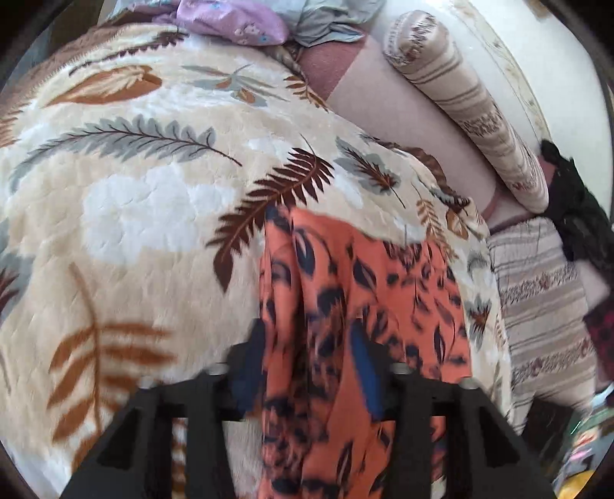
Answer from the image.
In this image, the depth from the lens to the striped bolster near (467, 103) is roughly 12.2 inches.
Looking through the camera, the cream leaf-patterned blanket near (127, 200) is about 4.9 inches away.
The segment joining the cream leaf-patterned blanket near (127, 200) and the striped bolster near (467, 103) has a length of 22.3 inches.
